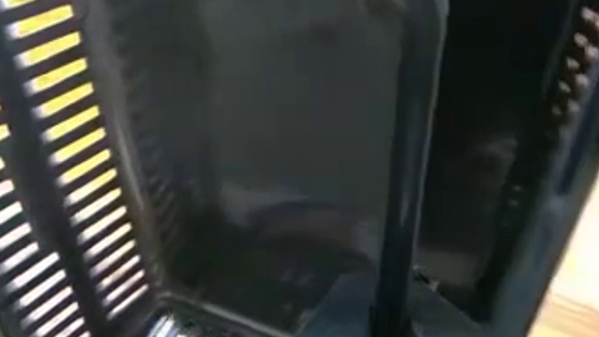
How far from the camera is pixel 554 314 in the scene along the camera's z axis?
36.2cm

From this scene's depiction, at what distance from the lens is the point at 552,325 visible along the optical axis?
0.363 metres

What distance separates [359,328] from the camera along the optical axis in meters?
0.080

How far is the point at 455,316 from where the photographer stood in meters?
0.084
